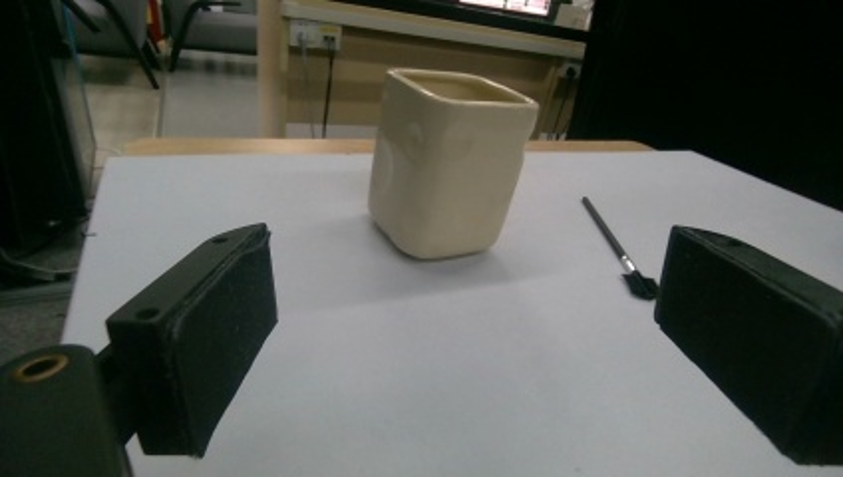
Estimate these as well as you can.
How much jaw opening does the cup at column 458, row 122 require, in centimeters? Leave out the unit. 9.5
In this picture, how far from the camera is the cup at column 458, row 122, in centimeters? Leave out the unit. 23.5
